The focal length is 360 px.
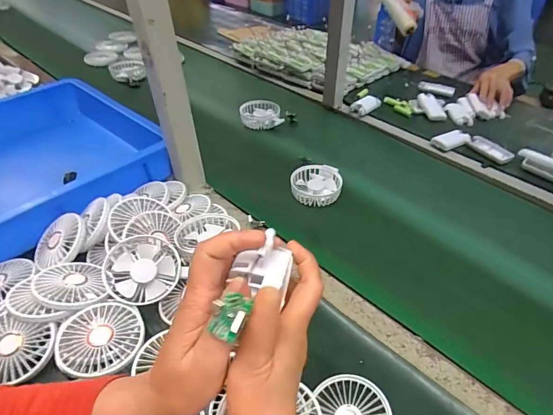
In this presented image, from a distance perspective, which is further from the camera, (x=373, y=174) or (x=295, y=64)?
(x=295, y=64)

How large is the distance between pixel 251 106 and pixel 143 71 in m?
0.329

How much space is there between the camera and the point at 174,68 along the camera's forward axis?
576 mm

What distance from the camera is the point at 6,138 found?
787 mm

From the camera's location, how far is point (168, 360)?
0.241 meters

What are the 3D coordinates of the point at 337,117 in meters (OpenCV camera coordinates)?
(0.152, -0.218, 0.895)

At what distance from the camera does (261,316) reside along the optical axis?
0.237 meters

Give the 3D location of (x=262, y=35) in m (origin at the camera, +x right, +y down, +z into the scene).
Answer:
(-0.035, -0.505, 1.112)

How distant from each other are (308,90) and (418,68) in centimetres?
40.1

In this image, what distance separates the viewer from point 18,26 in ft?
4.457

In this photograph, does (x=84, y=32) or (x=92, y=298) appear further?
(x=84, y=32)

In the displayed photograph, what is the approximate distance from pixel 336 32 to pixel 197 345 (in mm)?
729

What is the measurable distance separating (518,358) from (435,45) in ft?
3.426

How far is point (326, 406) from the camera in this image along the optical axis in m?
0.383

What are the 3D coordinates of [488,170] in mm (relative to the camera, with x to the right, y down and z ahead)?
(429, -75, 701)

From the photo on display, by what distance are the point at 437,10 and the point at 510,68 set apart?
1.005 ft

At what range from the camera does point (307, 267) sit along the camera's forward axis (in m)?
0.291

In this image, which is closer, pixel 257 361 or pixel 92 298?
pixel 257 361

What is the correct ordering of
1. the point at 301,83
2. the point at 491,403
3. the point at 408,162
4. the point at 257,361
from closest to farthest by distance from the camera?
the point at 257,361, the point at 491,403, the point at 408,162, the point at 301,83

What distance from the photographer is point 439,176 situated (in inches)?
28.86

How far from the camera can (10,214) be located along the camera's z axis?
0.548 meters

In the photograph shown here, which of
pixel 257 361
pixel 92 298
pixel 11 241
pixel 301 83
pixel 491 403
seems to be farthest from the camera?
pixel 301 83

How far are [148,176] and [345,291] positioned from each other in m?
0.383
